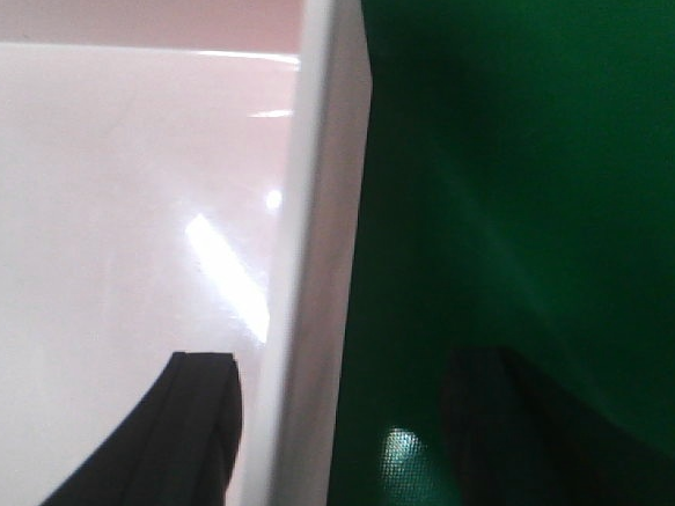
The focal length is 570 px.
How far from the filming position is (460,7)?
19.9 centimetres

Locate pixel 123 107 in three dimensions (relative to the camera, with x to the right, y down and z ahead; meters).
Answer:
(-0.079, -0.054, 0.211)

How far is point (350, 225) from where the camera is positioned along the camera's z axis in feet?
0.580

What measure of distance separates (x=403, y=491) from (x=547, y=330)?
67 mm

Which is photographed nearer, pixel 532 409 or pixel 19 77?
pixel 532 409

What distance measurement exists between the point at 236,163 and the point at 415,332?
0.085 meters

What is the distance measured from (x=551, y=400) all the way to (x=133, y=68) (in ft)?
0.597

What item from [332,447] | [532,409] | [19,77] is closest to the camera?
[532,409]

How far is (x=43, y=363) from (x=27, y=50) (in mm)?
118

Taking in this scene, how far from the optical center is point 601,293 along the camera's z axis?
7.15 inches

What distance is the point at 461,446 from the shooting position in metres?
0.096

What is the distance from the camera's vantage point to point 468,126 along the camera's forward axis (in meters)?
0.193

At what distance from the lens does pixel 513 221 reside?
18.7cm

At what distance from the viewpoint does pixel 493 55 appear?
0.638ft

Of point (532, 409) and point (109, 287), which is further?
point (109, 287)

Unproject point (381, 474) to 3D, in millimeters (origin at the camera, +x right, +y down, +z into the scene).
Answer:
(13, 68, 178)

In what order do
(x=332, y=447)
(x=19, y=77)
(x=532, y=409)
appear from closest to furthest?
(x=532, y=409) < (x=332, y=447) < (x=19, y=77)

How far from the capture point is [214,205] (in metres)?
0.200

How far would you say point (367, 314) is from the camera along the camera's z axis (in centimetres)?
18.6

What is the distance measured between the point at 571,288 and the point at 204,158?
131mm

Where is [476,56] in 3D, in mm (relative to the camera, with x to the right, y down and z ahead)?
(48, -68, 196)

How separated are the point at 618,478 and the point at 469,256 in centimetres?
10.4

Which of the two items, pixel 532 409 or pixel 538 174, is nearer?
pixel 532 409
